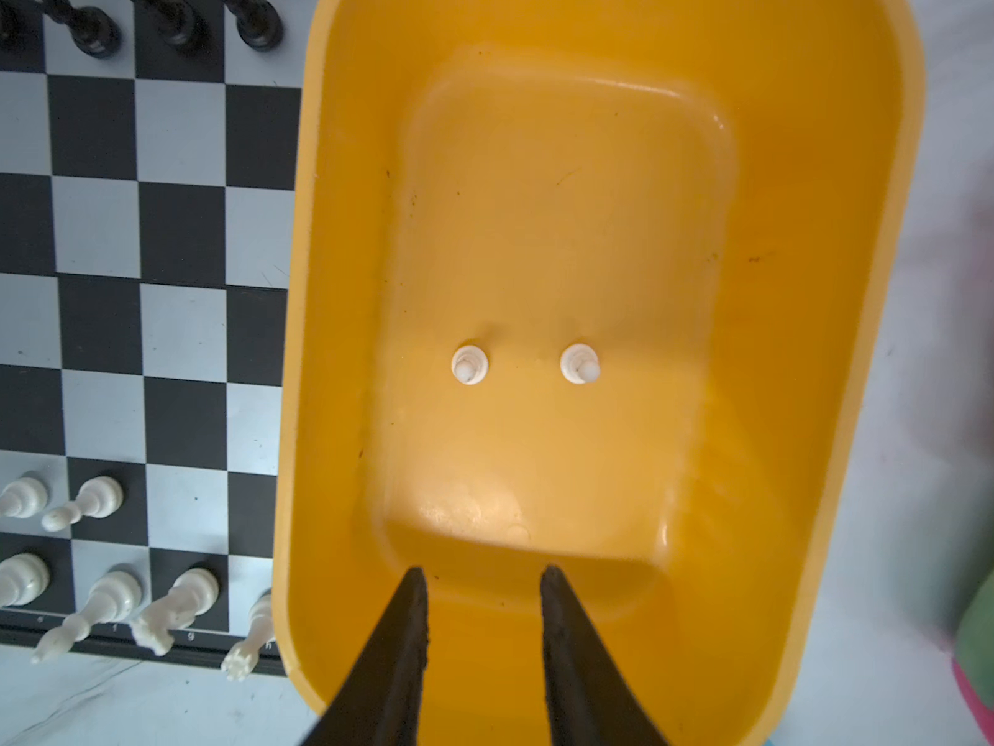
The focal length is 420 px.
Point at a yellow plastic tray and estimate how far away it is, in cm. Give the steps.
Pixel: (835, 259)
Edge pixels: (286, 346), (862, 391)
Apparent size = sqrt((862 - 286)^2 + (391 - 346)^2) = 578 px
Actual size ≈ 16.3 cm
Distance from the camera = focal length * actual size / apparent size = 420 * 16.3 / 578 = 11.8 cm
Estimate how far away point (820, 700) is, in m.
0.196
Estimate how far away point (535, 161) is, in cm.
17.2
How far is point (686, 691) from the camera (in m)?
0.152
